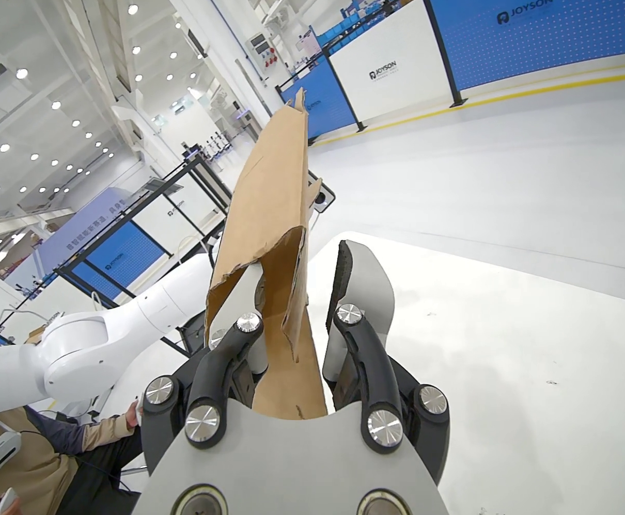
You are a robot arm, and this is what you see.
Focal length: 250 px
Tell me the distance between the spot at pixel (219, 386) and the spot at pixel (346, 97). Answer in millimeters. I get 3715 mm.
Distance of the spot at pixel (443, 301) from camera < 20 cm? no
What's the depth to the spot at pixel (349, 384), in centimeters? 7.7 cm from the camera.
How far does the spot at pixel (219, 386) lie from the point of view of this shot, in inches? 2.6 in.
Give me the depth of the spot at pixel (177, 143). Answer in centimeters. About 451.3 cm.
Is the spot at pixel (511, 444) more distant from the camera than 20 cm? yes
